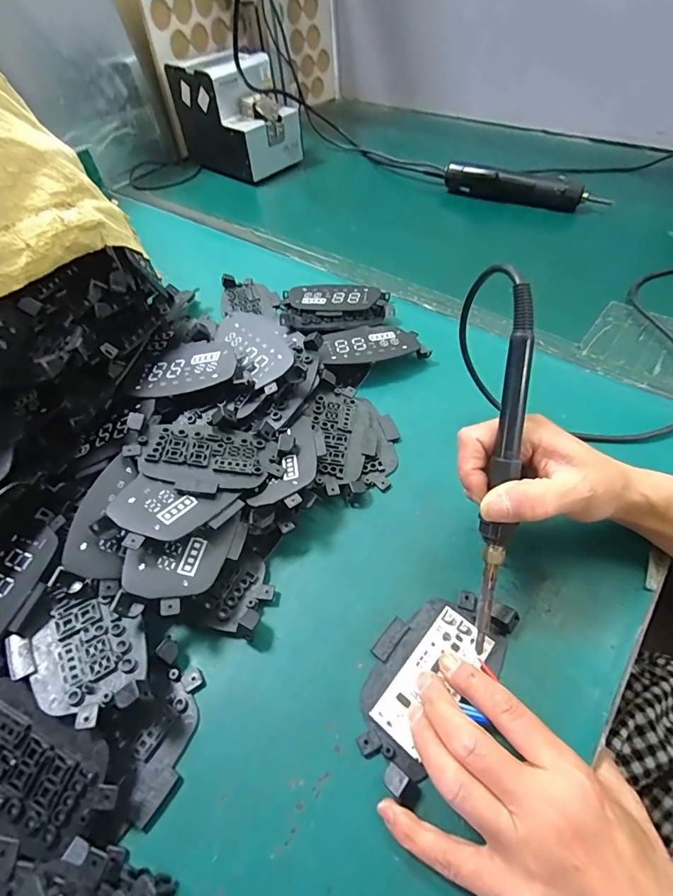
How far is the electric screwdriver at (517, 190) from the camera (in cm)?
62.9
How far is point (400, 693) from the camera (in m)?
0.256
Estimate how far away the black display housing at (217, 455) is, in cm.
31.9
